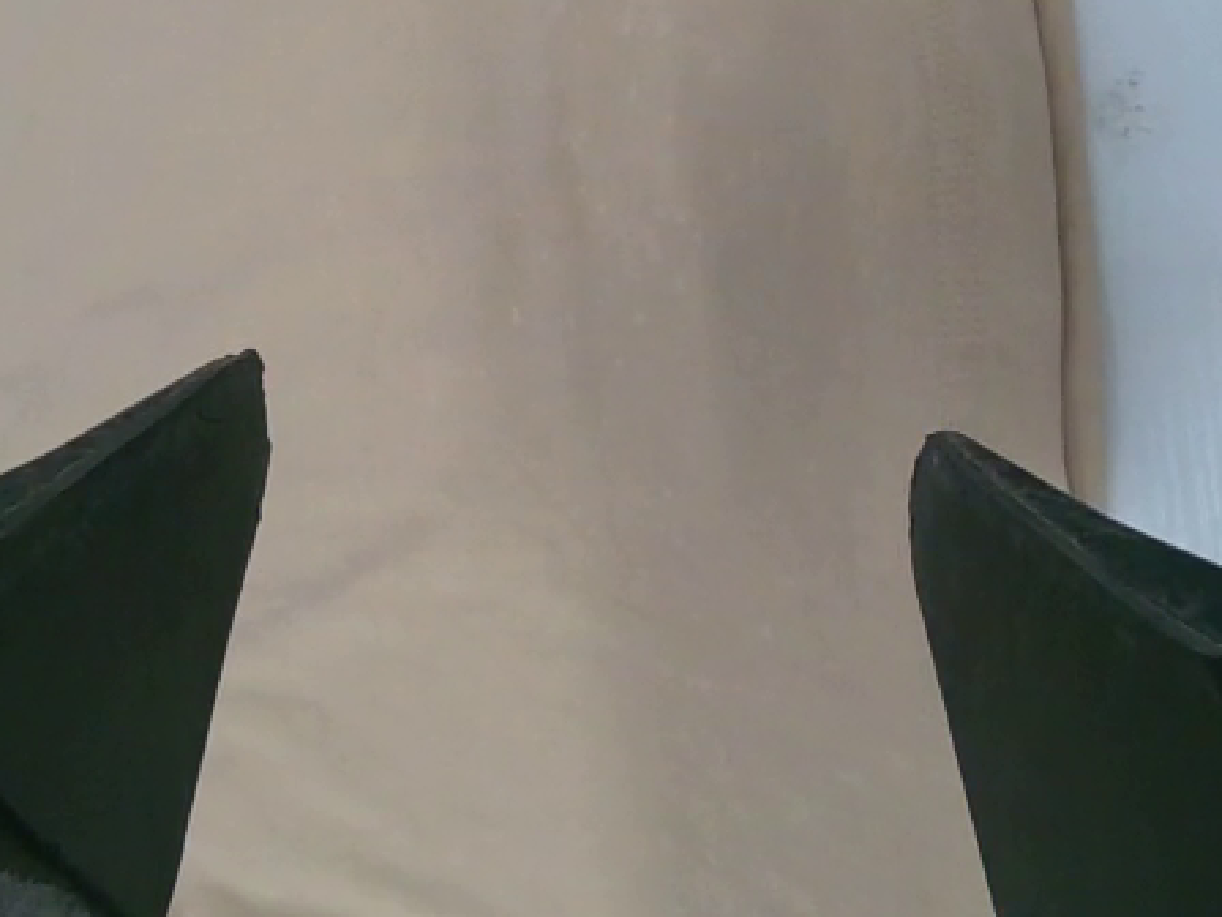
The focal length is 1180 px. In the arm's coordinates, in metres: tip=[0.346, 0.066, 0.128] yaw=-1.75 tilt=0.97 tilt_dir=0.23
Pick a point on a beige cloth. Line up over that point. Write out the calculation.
Beige cloth: at (391, 17)
Where the gripper would land: (853, 387)
Error right in the picture ~ -0.120 m
Error up in the picture ~ 0.089 m
Picture right, in the arm's axes = (cos(yaw), sin(yaw)) = (cos(-1.75), sin(-1.75)) = (-0.178, -0.984)
Picture up, in the arm's axes = (-sin(yaw), cos(yaw)) = (0.984, -0.178)
Move = error right * picture right + error up * picture up = -0.120 * (-0.178, -0.984) + 0.089 * (0.984, -0.178) = (0.109, 0.102) m
New position = tip + move = (0.346, 0.066) + (0.109, 0.102) = (0.455, 0.168) m
Distance to move = sqrt(0.109**2 + 0.102**2) = 0.149 m
Lined up before moving (within 0.02 m)? 0.149 >= 0.02, so no
